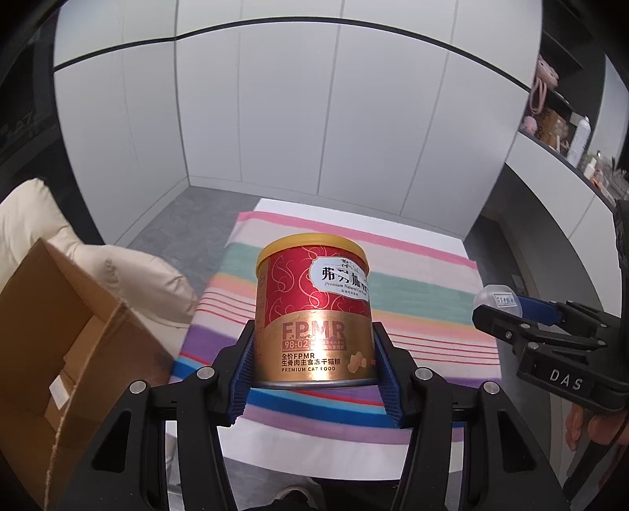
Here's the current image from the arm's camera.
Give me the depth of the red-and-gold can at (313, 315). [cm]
9
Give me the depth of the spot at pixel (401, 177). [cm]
110
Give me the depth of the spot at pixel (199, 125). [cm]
111
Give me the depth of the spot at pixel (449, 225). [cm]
120
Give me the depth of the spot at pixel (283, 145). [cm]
113
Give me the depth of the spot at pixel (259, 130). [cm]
109
